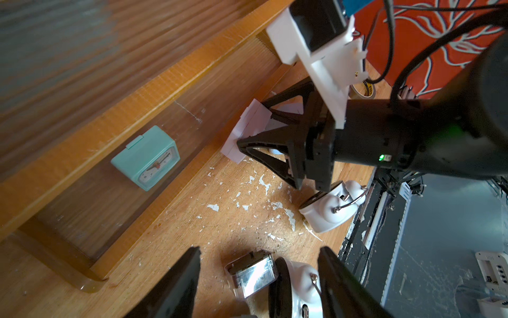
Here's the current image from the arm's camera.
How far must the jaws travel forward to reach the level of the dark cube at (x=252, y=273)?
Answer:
0.07 m or so.
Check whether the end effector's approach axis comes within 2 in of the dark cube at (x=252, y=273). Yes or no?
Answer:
No.
